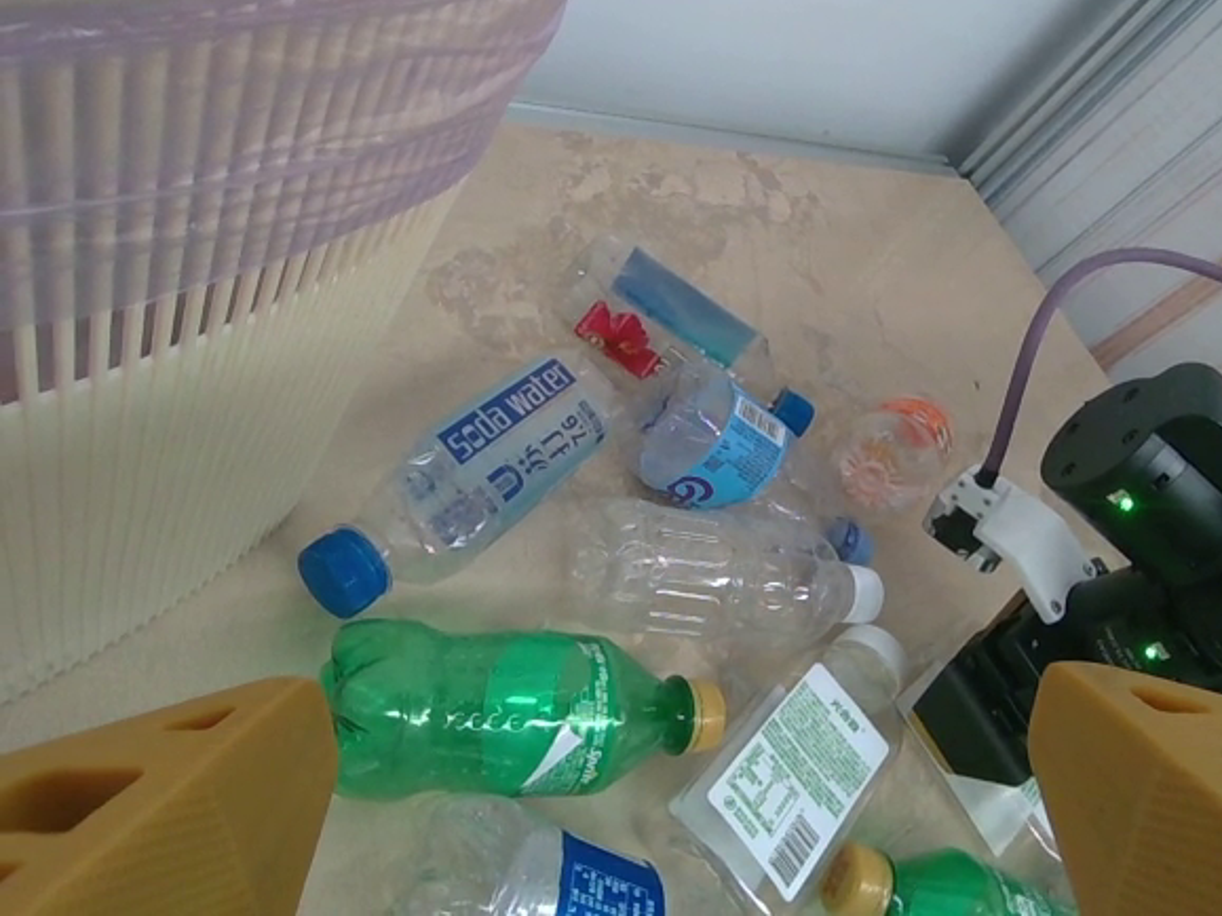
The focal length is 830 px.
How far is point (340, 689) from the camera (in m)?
0.276
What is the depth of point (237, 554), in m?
0.315
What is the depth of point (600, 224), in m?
0.556
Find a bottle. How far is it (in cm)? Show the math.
Position in the image: (541, 714)
Opposite edges: (523, 634), (523, 794)
Span in the image = 794 - 634 = 160 px
Real span: about 5.6 cm
Depth = focal length * real span / span in the image = 830 * 5.6 / 160 = 29.1 cm
